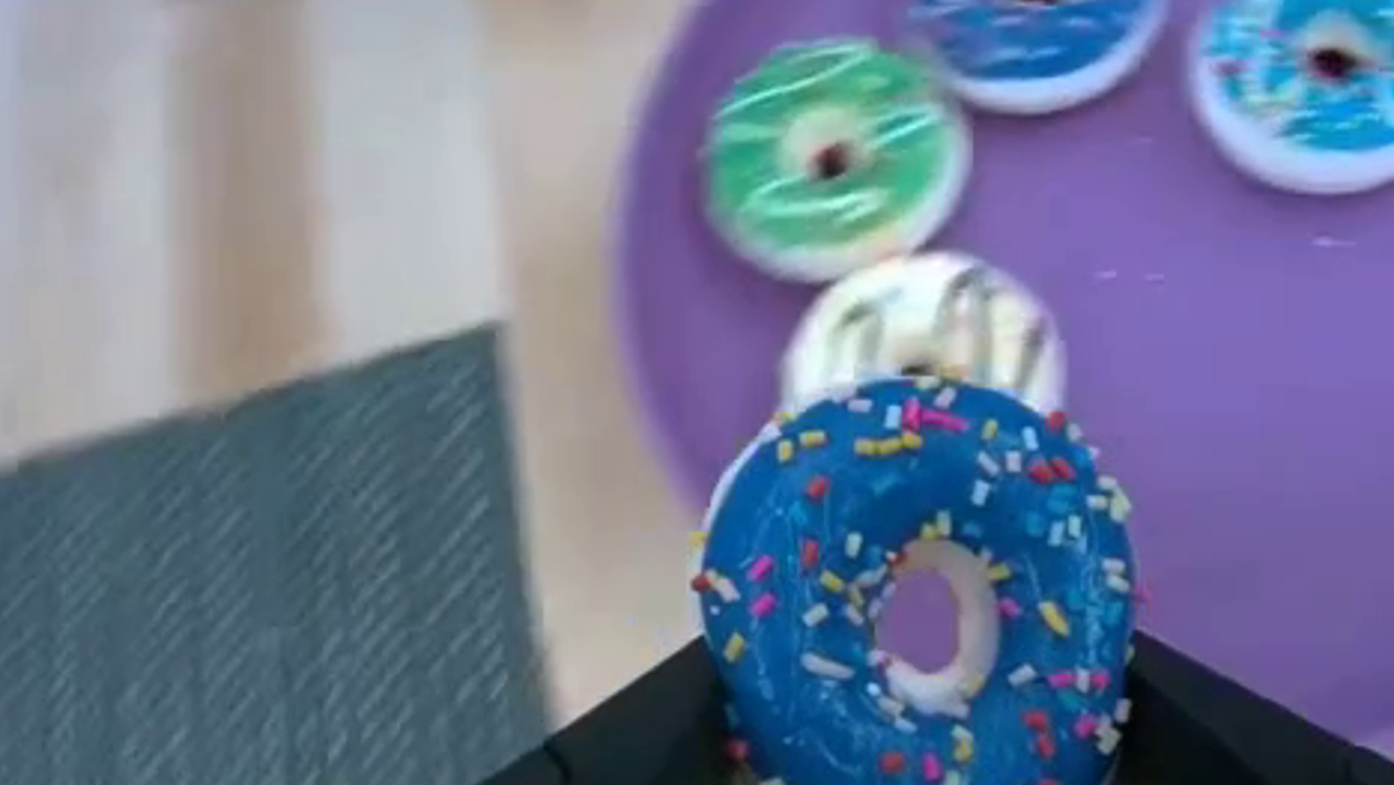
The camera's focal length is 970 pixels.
Does dragging the blue donut located at (920, 774) rightward take it away from the middle of the image? yes
If a fog effect that thickens with distance were added to this image, which of the green donut located at (840, 97) or the blue donut located at (920, 774) would stay more clearly visible? the blue donut
